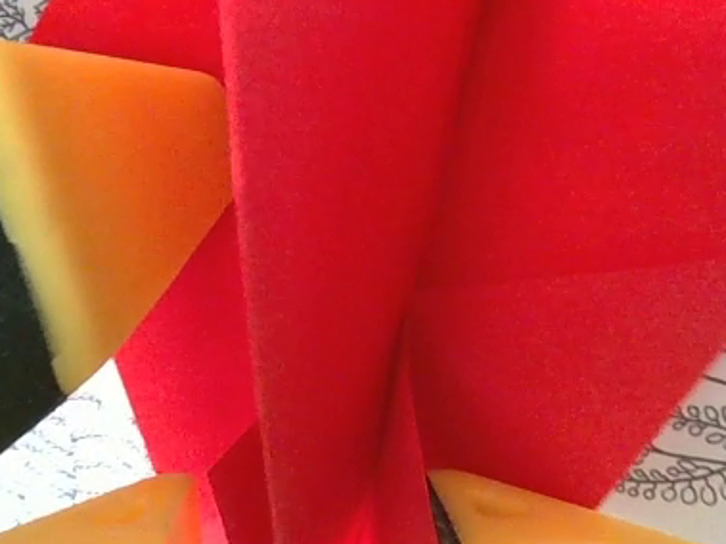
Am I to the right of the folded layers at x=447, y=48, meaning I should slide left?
nope
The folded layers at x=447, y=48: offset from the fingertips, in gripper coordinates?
0.016 metres right, then 0.053 metres up, then 0.016 metres forward
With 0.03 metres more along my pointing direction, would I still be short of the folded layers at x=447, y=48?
nope
